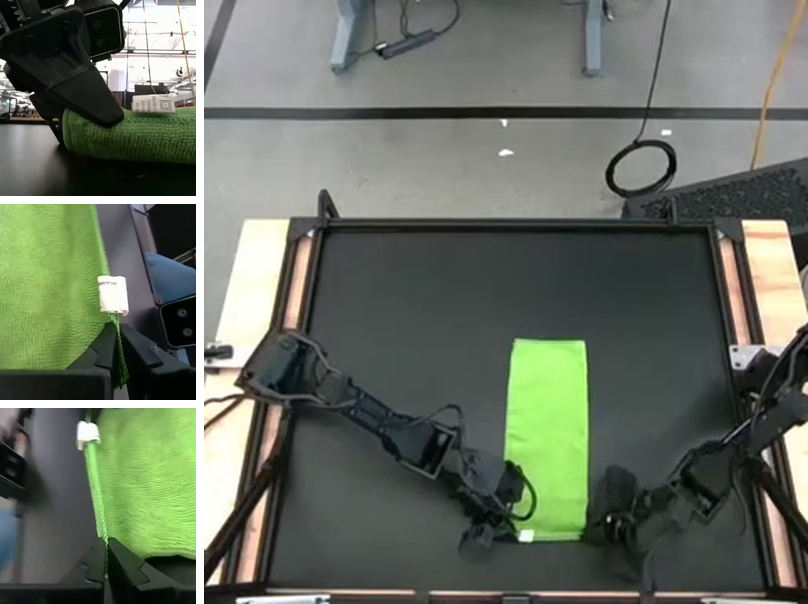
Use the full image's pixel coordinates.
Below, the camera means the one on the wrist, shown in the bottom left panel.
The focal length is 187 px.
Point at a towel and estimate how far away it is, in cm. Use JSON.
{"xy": [181, 482], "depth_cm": 12.6}
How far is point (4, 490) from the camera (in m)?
0.20
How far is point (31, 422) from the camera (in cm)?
26.1
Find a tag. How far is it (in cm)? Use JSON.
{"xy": [88, 432], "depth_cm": 15.5}
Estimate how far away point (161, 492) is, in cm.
13.0
